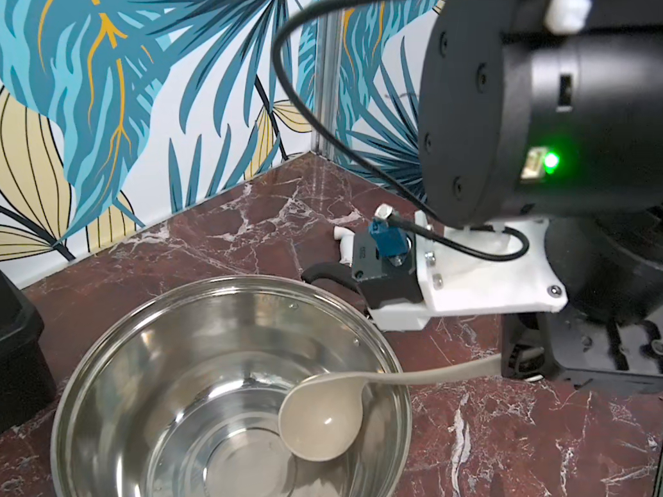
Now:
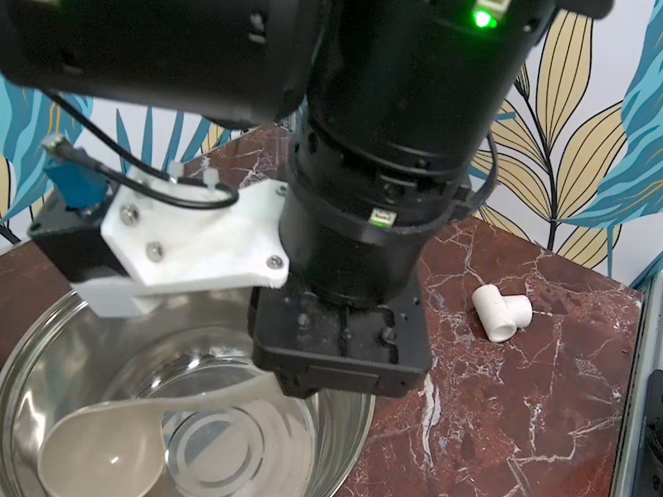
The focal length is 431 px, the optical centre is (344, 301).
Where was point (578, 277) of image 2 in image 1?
hidden
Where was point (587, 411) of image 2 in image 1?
[620, 458]
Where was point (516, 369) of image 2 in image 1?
[548, 410]
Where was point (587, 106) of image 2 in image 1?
hidden
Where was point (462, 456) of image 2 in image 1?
out of view
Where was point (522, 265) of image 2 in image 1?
hidden
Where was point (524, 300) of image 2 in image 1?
hidden
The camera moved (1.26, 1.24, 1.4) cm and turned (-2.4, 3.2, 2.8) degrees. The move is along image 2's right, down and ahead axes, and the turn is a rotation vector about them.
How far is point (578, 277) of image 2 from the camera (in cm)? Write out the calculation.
Match in image 1: hidden, so can't triangulate
Estimated depth ~ 63.7 cm
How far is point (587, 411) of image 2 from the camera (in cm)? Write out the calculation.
Match in image 1: (620, 458)
Lens distortion: small, but non-square pixels can throw off triangulation
Estimated depth ~ 47.7 cm
